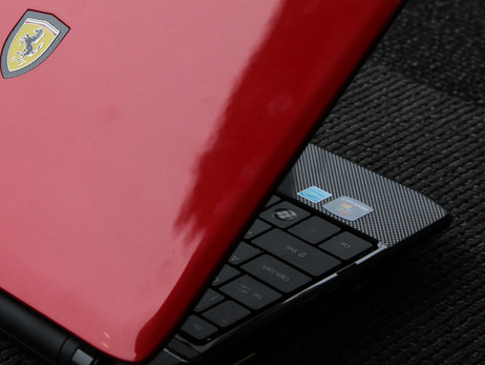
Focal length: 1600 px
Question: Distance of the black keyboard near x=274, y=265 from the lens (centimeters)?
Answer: The depth is 79.4 centimeters.

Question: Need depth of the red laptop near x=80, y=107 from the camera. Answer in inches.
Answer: That's 30.1 inches.

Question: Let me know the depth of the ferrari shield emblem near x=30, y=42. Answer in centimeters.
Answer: The camera is 79.2 centimeters from the ferrari shield emblem near x=30, y=42.

